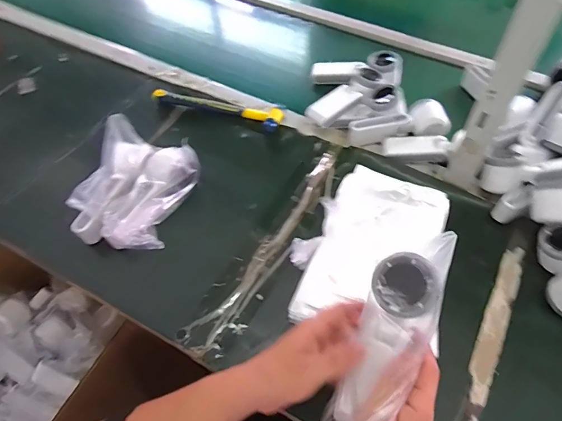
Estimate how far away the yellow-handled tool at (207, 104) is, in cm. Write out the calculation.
Edges: (151, 95), (284, 117)
True size across the view ≈ 24.6 cm
Apparent size = √((284 − 151)² + (117 − 95)²) = 135 px
Focal length ≈ 390 px
Distance from the camera = focal length × true size ÷ apparent size = 390 × 24.6 ÷ 135 = 71.1 cm
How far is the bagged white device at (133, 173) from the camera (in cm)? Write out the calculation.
Edges: (134, 128), (79, 238)
True size across the view ≈ 18.2 cm
Apparent size = √((134 − 79)² + (238 − 128)²) = 123 px
Distance from the camera = focal length × true size ÷ apparent size = 390 × 18.2 ÷ 123 = 57.7 cm
